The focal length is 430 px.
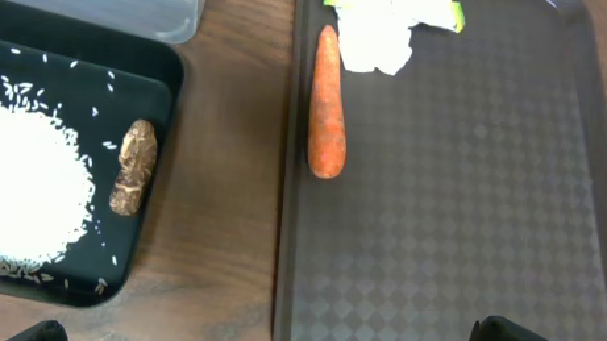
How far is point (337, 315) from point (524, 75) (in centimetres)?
29.4

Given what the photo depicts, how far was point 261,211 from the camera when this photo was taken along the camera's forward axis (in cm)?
32.2

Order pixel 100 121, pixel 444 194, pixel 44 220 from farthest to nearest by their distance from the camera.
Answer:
pixel 444 194
pixel 100 121
pixel 44 220

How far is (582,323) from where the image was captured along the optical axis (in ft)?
1.183

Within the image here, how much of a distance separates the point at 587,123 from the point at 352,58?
0.789 ft

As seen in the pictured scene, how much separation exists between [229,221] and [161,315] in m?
0.081

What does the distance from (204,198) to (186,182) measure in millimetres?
18

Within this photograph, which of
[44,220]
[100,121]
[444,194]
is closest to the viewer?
[44,220]

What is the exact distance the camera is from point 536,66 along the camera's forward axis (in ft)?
1.426

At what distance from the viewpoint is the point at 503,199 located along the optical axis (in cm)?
37.8

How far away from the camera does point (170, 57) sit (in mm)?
321

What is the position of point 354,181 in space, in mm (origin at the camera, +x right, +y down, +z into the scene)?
(40, 9, 348)

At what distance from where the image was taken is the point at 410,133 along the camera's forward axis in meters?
0.374

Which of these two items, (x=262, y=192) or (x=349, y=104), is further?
(x=349, y=104)

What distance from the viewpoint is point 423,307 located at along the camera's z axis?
1.082 feet

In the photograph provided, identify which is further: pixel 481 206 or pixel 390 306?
pixel 481 206

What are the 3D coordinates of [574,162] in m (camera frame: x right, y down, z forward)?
(0.248, -0.007, 0.411)

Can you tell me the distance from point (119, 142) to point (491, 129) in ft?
1.042

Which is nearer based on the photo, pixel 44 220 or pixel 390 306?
pixel 44 220

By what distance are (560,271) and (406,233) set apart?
0.141 meters

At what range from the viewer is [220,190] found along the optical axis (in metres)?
0.318

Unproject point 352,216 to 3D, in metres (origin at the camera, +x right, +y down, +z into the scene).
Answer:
(0.037, 0.036, 0.338)

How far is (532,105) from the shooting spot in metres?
0.418
